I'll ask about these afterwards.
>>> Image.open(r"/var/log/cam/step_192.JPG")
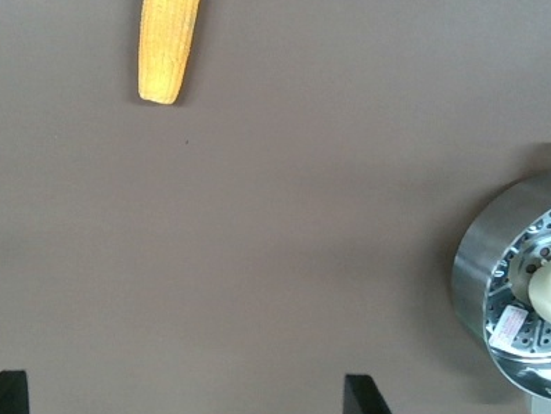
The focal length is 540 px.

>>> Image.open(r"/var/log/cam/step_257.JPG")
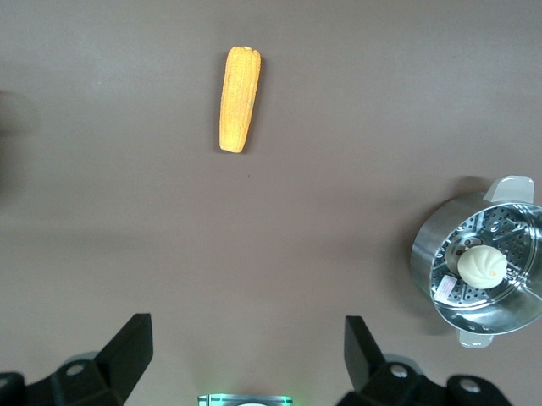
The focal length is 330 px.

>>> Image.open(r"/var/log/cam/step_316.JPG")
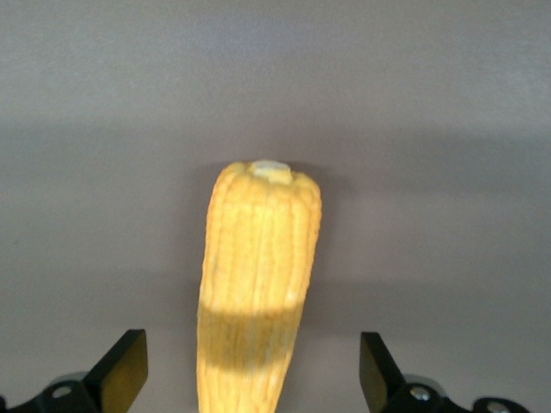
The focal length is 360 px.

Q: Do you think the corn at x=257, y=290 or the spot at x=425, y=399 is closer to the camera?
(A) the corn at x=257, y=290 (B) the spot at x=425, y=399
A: (B) the spot at x=425, y=399
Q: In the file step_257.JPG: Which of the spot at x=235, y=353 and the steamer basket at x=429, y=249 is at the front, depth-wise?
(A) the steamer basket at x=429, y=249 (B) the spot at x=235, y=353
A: (A) the steamer basket at x=429, y=249
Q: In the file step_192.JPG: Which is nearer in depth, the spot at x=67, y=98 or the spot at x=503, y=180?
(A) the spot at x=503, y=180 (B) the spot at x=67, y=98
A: (B) the spot at x=67, y=98
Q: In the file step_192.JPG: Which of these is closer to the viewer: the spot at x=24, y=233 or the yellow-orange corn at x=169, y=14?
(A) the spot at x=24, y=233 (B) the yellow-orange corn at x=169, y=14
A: (B) the yellow-orange corn at x=169, y=14
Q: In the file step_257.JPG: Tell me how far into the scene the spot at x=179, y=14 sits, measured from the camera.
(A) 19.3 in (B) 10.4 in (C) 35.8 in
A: (A) 19.3 in
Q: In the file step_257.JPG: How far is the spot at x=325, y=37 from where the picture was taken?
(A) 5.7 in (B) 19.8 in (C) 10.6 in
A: (B) 19.8 in
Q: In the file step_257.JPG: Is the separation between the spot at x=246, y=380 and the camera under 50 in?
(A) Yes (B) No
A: (A) Yes
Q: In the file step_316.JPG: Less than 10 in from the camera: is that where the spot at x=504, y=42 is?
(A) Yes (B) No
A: (A) Yes
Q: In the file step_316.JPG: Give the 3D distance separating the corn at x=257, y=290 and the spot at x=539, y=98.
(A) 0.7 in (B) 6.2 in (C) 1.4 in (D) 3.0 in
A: (B) 6.2 in
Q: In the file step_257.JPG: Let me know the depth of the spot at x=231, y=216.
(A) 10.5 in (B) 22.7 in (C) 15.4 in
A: (B) 22.7 in
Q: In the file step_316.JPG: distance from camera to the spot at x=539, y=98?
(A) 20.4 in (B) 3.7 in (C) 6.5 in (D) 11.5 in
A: (C) 6.5 in
